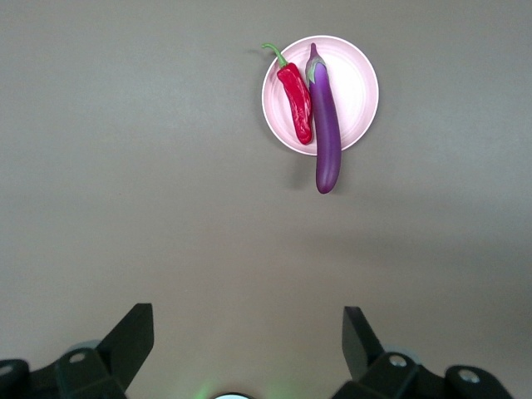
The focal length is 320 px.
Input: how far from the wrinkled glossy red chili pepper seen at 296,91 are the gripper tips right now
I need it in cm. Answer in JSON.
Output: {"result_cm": 44.8}
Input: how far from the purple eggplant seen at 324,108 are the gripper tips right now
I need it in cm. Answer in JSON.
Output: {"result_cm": 43.1}
